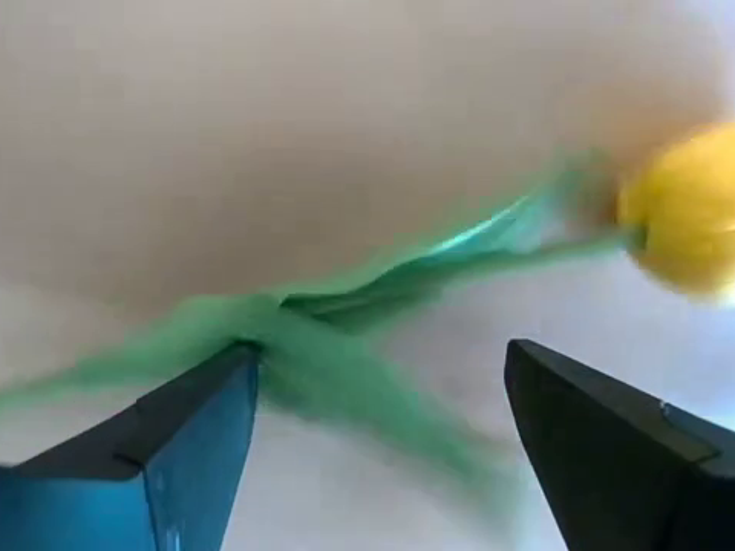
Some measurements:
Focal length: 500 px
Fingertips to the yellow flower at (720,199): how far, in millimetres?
Around 81mm, I'd say.

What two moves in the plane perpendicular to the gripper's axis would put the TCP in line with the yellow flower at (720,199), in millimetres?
Shift 73mm right and 32mm up.

